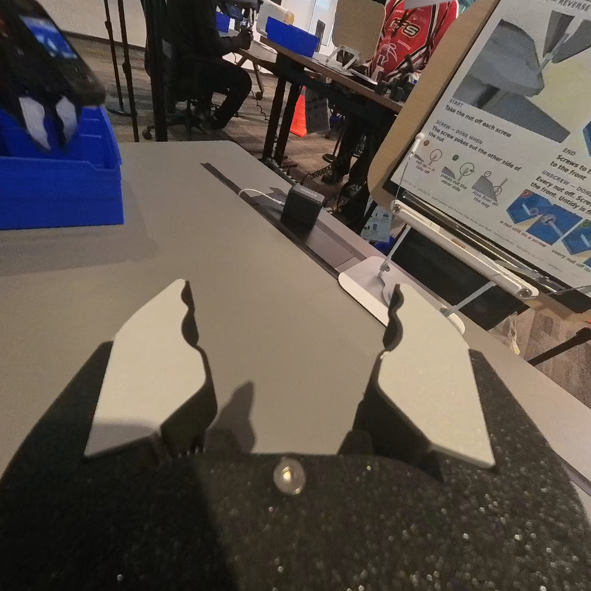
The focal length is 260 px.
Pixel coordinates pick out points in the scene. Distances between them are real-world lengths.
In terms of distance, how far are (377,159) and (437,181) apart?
0.308 ft

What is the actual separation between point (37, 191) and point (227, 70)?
2277 millimetres

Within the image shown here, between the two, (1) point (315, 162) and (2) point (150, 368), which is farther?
(1) point (315, 162)

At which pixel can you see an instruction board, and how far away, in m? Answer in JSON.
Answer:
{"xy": [504, 128], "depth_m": 0.297}

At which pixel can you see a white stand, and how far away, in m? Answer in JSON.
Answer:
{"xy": [360, 282], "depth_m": 0.492}

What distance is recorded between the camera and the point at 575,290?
30.3 cm

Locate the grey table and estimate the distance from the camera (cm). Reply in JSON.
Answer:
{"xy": [216, 255], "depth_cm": 42.8}

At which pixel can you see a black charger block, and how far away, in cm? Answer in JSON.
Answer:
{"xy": [302, 203], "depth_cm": 54.4}

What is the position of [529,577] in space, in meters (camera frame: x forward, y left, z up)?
(0.041, -0.036, -0.044)

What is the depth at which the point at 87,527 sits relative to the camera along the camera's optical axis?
42mm

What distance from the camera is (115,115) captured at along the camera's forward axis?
2309 millimetres

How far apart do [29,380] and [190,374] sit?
0.932ft

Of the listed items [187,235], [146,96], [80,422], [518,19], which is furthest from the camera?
[146,96]

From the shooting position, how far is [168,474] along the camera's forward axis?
0.05 metres

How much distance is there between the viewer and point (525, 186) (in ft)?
0.99

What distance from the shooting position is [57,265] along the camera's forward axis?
0.33m

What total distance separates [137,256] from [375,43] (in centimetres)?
196.9

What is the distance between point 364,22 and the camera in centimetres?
152.3

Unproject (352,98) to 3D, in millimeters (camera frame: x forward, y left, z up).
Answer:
(1581, -341, 1187)

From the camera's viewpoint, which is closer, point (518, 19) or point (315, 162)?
point (518, 19)

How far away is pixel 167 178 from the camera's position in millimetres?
533
